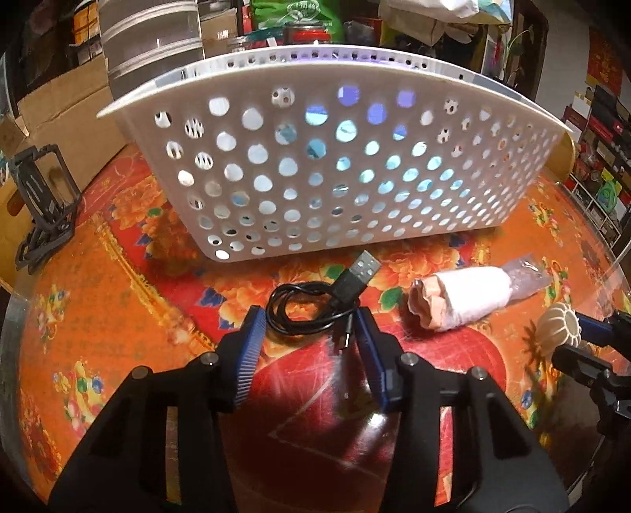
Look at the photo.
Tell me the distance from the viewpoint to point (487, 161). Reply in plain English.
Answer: Measured from the camera, point (487, 161) is 10.2 cm away.
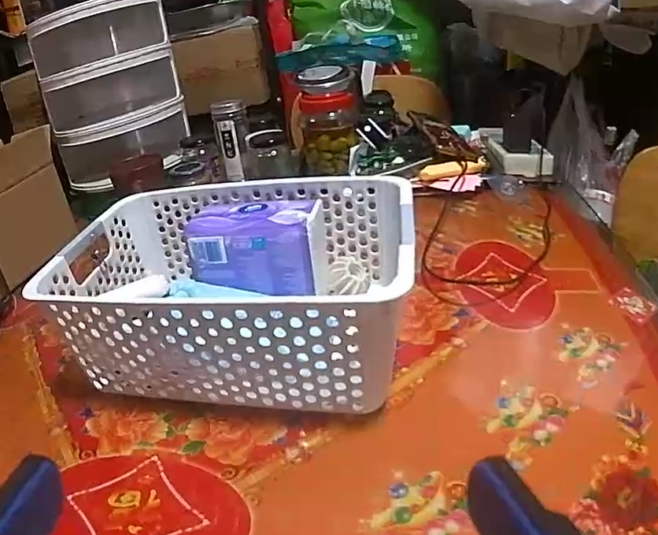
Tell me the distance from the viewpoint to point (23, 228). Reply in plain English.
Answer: Measured from the camera, point (23, 228) is 60.3 cm away.
